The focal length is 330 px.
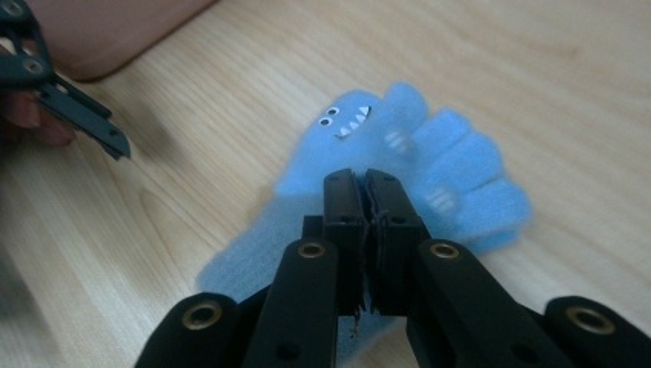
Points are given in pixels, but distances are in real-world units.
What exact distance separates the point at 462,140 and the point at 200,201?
4.97 inches

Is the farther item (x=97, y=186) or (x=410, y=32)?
(x=410, y=32)

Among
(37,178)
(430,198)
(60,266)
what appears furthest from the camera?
(37,178)

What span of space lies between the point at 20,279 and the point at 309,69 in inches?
7.21

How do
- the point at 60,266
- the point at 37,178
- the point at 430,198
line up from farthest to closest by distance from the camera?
the point at 37,178 > the point at 60,266 > the point at 430,198

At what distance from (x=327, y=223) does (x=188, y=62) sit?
17.8 centimetres

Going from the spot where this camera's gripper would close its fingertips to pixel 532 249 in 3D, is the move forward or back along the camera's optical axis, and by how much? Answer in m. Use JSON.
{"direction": "forward", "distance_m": 0.034}

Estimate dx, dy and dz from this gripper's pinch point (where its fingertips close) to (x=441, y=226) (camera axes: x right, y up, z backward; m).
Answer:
(0.032, -0.008, -0.004)

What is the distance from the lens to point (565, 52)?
0.19m

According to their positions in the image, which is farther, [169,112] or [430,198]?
[169,112]

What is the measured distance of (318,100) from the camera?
18.9cm

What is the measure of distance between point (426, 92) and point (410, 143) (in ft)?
0.22

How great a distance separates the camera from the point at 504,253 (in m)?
0.15

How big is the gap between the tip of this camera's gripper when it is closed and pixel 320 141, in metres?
0.03

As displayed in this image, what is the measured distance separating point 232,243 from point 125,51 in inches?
5.61

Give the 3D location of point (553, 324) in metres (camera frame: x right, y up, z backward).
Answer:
(0.038, -0.023, -0.055)

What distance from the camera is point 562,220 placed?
0.15 m

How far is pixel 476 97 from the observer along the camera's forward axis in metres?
0.18

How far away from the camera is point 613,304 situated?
135 mm

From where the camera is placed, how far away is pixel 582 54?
7.37 inches

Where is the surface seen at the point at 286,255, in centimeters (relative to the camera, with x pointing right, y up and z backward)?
(-0.8, -1.5, -7.0)

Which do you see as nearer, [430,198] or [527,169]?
[430,198]

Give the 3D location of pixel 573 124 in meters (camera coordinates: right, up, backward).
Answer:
(0.127, 0.030, -0.170)

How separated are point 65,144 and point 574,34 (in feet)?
0.99

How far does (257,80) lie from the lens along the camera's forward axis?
7.79 inches

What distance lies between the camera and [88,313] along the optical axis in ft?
0.50

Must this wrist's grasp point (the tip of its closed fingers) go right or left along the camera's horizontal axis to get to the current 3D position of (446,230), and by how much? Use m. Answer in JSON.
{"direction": "right", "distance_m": 0.033}
